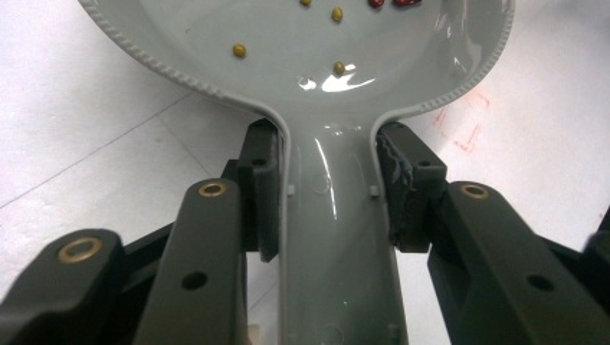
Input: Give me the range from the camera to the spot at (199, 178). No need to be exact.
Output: roughly 14 cm
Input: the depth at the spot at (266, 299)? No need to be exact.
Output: roughly 13 cm
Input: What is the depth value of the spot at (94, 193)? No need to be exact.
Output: roughly 13 cm
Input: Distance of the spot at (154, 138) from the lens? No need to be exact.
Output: roughly 14 cm
